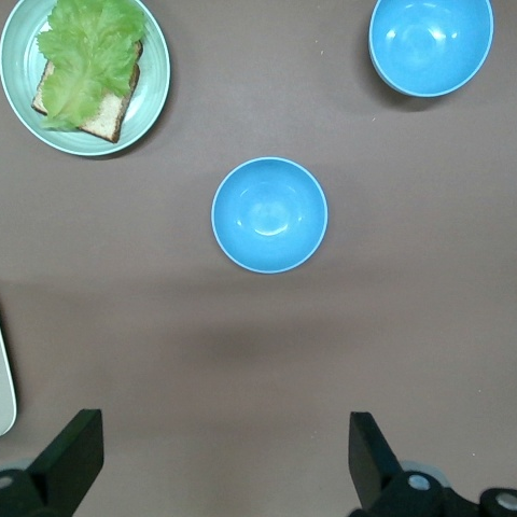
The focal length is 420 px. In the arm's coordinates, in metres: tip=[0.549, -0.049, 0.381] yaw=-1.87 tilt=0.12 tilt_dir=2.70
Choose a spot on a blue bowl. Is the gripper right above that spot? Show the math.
Blue bowl: pixel (268, 214)
Going straight down, the gripper lands at: (250, 253)
Offset right in the image: about 0.023 m
Offset up in the image: about 0.047 m
Image right, in the arm's axes = (cos(yaw), sin(yaw)) = (cos(-1.87), sin(-1.87)) = (-0.295, -0.956)
Image up, in the arm's axes = (-sin(yaw), cos(yaw)) = (0.956, -0.295)
Move = offset right * image right + offset up * image up = 0.023 * (-0.295, -0.956) + 0.047 * (0.956, -0.295) = (0.038, -0.036) m
New position = tip + move = (0.549, -0.049) + (0.038, -0.036) = (0.587, -0.085) m
Distance to move = sqrt(0.038^2 + (-0.036)^2) = 0.052 m
Lined up (within 0.02 m)? 0.052 >= 0.02, so no
